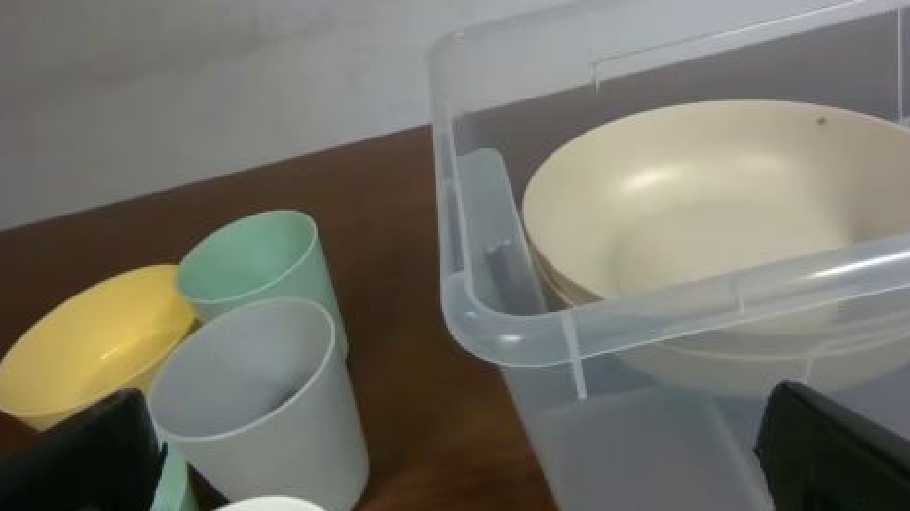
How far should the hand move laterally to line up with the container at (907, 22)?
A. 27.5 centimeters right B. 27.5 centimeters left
A
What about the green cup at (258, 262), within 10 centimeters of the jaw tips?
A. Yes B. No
B
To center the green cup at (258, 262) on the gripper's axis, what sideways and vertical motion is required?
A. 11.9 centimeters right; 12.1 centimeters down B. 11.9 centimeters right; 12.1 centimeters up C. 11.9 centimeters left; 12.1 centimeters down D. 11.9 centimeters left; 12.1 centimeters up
C
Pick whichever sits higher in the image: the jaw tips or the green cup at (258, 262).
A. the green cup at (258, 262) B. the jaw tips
A
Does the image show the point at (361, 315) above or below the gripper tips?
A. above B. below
A
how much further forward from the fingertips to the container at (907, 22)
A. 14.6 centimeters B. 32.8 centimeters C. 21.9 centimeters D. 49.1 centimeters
B
